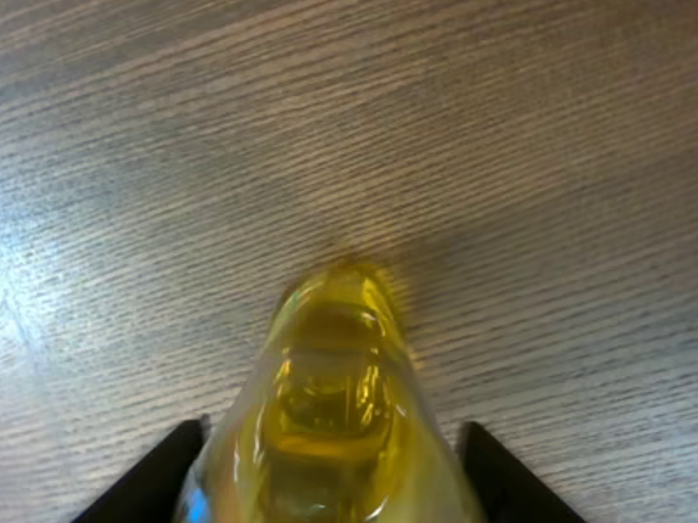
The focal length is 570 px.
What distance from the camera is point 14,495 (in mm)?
218

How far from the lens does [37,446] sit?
8.42 inches

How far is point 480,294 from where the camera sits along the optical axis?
0.635 feet

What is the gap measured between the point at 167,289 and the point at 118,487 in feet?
0.450

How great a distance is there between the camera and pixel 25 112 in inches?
7.62

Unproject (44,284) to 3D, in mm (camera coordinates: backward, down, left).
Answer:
(-203, 8, 111)

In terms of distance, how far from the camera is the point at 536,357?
0.196m

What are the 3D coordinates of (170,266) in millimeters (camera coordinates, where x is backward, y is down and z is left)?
(-199, 2, 63)

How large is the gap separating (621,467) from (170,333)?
0.540 feet

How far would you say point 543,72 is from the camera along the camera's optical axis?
7.11 inches

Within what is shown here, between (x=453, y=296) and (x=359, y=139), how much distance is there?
0.062m

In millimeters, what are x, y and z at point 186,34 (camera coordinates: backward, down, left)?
(-186, -76, 55)

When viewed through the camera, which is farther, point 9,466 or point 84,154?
point 9,466

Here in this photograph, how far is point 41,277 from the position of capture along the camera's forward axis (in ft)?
0.665

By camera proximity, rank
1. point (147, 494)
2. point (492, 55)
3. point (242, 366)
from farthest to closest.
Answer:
point (242, 366) → point (492, 55) → point (147, 494)

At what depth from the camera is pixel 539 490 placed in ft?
0.229

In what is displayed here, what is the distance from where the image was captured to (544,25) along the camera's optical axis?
0.585ft

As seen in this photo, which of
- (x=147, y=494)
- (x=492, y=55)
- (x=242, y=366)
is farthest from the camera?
(x=242, y=366)

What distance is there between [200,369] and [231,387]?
13mm

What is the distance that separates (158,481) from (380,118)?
0.142 metres

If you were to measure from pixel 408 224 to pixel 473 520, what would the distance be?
118mm

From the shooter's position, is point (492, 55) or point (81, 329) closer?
point (492, 55)

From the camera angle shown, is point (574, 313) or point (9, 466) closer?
point (574, 313)
